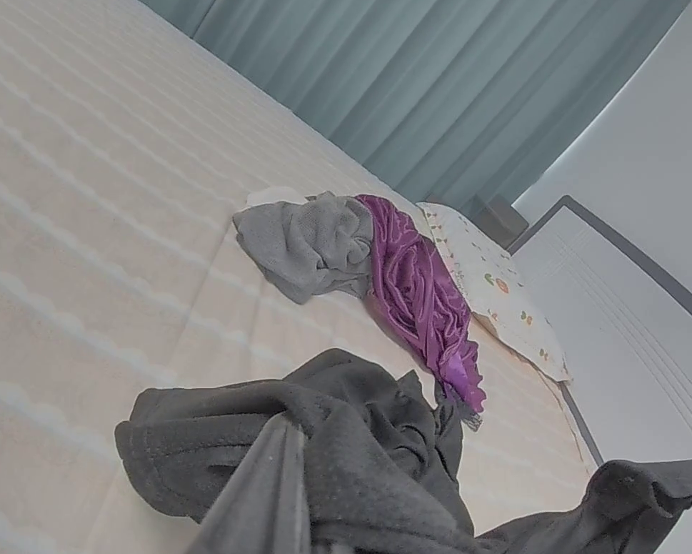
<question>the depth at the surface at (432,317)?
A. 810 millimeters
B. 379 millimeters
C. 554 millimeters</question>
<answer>C. 554 millimeters</answer>
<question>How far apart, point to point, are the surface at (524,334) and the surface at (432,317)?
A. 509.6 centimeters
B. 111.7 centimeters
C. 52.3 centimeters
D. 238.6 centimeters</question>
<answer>C. 52.3 centimeters</answer>
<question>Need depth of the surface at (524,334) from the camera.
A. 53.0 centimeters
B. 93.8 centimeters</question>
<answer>B. 93.8 centimeters</answer>
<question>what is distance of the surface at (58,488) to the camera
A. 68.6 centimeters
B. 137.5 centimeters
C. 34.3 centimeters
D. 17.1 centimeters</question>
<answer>D. 17.1 centimeters</answer>
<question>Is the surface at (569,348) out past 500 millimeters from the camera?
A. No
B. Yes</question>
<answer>B. Yes</answer>
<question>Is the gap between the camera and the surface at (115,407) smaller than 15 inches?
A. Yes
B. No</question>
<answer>A. Yes</answer>
